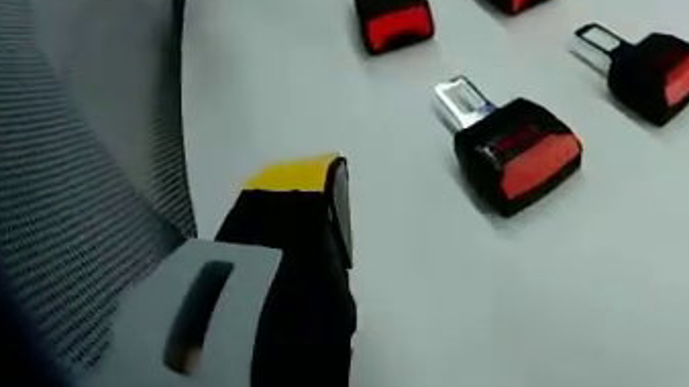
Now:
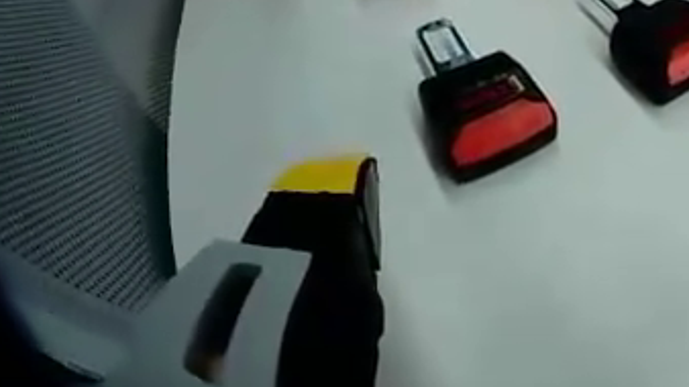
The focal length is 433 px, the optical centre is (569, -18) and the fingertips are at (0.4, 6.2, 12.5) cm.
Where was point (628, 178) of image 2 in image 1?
[649, 191]
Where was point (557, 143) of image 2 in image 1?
[582, 172]
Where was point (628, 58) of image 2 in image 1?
[627, 91]
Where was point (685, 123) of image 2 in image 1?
[686, 140]
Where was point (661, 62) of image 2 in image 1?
[658, 90]
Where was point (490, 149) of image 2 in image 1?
[530, 183]
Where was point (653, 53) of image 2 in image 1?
[648, 84]
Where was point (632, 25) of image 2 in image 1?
[625, 63]
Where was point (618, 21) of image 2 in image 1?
[612, 61]
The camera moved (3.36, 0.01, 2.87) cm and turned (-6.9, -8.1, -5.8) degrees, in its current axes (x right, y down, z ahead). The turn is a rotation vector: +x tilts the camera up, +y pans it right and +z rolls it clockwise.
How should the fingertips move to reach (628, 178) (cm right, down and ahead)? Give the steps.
In image 1: (649, 191)
Lens distortion: large, but it has little effect on this depth
With the camera's turn undone = (649, 191) rotated by (6.9, 8.1, 5.8) degrees = (690, 145)
Parallax in x = 690 − 628 = 62 px
Pixels from centre = 690 − 569 = 121 px
Depth = (focal length × move right − pixels from centre × move ahead) ÷ parallax = (433 × 3.36 − 121 × 2.87) ÷ 62 = (1454.88 − 347.27) ÷ 62 = 1107.61 ÷ 62 = 17.9 cm
Right of the camera ≈ 2.6 cm
Down from the camera ≈ 8.8 cm
Offset = (right, down, depth) − fingertips = (2.6, 8.8, 17.9) − (0.4, 6.2, 12.5) = (2.2, 2.6, 5.4) cm
Would the fingertips close on that exact spot? no
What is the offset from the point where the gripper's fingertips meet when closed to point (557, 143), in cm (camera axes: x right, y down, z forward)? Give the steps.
In image 1: (582, 172)
Lens distortion: small
With the camera's turn undone = (582, 172) rotated by (6.9, 8.1, 5.8) degrees = (626, 118)
Parallax in x = 626 − 557 = 69 px
Pixels from centre = 626 − 569 = 57 px
Depth = (focal length × move right − pixels from centre × move ahead) ÷ parallax = (433 × 3.36 − 57 × 2.87) ÷ 69 = (1454.88 − 163.59) ÷ 69 = 1291.29 ÷ 69 = 18.7 cm
Right of the camera ≈ -0.5 cm
Down from the camera ≈ 7.3 cm
Offset = (right, down, depth) − fingertips = (-0.5, 7.3, 18.7) − (0.4, 6.2, 12.5) = (-0.9, 1.1, 6.2) cm
Would the fingertips close on that exact spot? no
